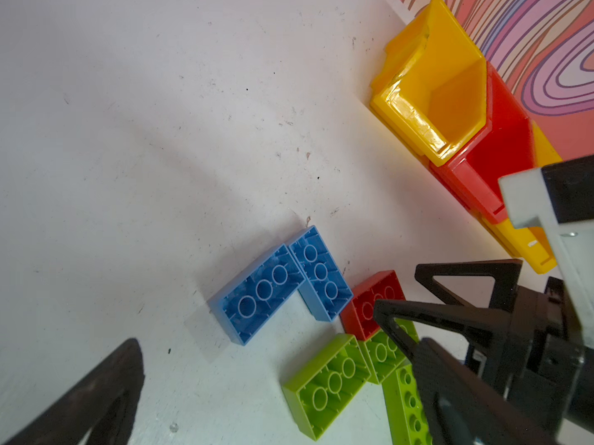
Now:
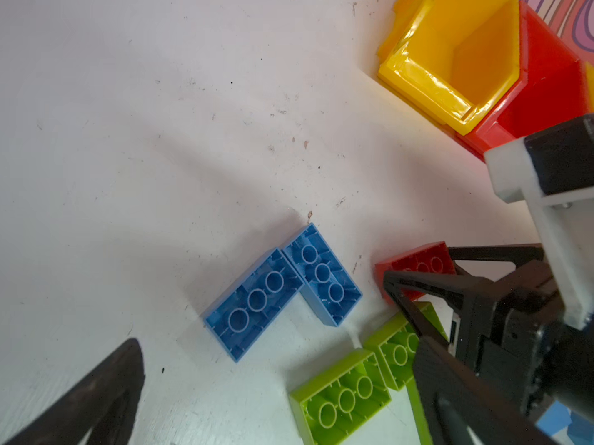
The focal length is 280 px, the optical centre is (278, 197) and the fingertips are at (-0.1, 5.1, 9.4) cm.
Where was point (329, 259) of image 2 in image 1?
[327, 260]
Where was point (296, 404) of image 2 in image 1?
[290, 393]
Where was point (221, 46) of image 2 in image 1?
[239, 55]
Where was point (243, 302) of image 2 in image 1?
[251, 290]
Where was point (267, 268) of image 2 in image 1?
[273, 261]
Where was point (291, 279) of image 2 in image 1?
[293, 275]
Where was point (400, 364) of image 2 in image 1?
[380, 360]
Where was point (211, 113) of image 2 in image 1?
[228, 114]
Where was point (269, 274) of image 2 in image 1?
[275, 267]
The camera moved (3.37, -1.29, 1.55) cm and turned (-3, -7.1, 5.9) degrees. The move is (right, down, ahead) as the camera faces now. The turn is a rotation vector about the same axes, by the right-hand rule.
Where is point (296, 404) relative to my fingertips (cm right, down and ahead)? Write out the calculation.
Same point in image 1: (290, 393)
Lens distortion: small
Corrected for the turn = (290, 393) rotated by (3, 7.1, -5.9) degrees = (343, 371)
Parallax in x = 343 - 296 = 47 px
Pixels from centre = 343 - 278 = 65 px
Depth = (focal length * move right - pixels from centre * move ahead) / parallax = (280 * 3.37 - 65 * 1.55) / 47 = (943.6 - 100.75) / 47 = 842.85 / 47 = 17.9 cm
Right of the camera: about 1.1 cm
Down from the camera: about 12.4 cm
Offset = (right, down, depth) - fingertips = (1.1, 12.4, 17.9) - (-0.1, 5.1, 9.4) = (1.2, 7.3, 8.5) cm
Between the fingers? no
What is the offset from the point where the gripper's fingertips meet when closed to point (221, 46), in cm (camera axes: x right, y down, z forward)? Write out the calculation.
Same point in image 1: (239, 55)
Lens distortion: small
Corrected for the turn = (239, 55) rotated by (3, 7.1, -5.9) degrees = (258, 41)
Parallax in x = 258 - 221 = 37 px
Pixels from centre = 258 - 278 = -20 px
Depth = (focal length * move right - pixels from centre * move ahead) / parallax = (280 * 3.37 - (-20) * 1.55) / 37 = (943.6 - (-31)) / 37 = 974.6 / 37 = 26.3 cm
Right of the camera: about -5.4 cm
Down from the camera: about -13.2 cm
Offset = (right, down, depth) - fingertips = (-5.4, -13.2, 26.3) - (-0.1, 5.1, 9.4) = (-5.3, -18.3, 16.9) cm
Between the fingers? no
